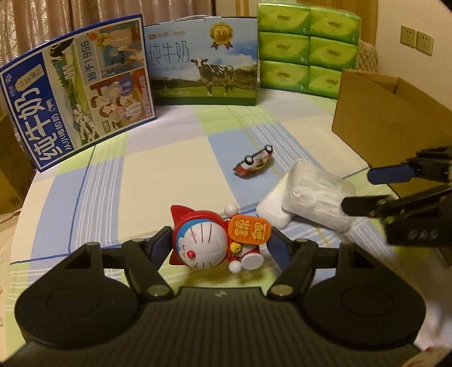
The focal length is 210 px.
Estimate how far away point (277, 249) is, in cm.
12.2
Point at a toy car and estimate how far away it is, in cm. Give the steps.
Location: (254, 163)
Endpoints: (234, 172), (273, 152)
Span in pixels = √((273 − 234)² + (172 − 152)²) = 44 px
Real span ≈ 6.1 cm
Distance = focal length × real span / span in pixels = 210 × 6.1 / 44 = 29.1 cm
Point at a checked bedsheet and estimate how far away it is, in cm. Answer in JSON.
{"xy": [169, 169], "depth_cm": 29.8}
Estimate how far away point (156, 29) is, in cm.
34.2
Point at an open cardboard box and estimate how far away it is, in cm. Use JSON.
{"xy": [381, 124], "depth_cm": 23.9}
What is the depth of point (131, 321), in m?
0.04
